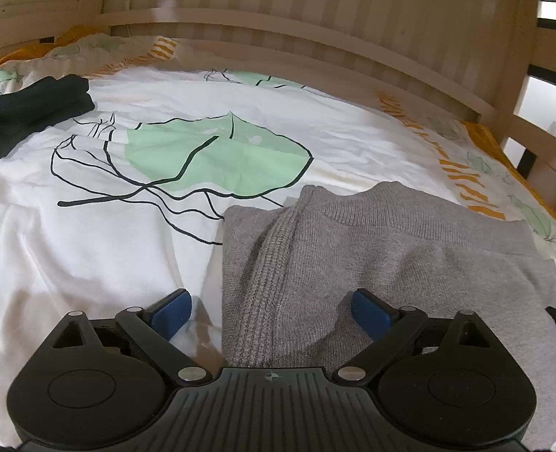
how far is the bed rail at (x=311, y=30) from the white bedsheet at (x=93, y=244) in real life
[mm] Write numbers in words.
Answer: One thousand thirty-six millimetres
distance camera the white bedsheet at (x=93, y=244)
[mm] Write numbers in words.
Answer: One hundred thirty-four millimetres
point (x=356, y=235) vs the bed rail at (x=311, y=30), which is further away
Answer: The bed rail at (x=311, y=30)
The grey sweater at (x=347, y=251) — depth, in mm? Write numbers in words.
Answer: One hundred fifty-one millimetres
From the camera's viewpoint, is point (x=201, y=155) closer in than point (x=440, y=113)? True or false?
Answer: True
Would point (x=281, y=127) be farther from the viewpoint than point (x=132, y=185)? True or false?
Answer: True
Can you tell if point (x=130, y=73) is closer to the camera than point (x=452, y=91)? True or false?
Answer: True
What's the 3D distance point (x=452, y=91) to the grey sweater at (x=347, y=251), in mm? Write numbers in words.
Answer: One thousand one hundred fifty-eight millimetres
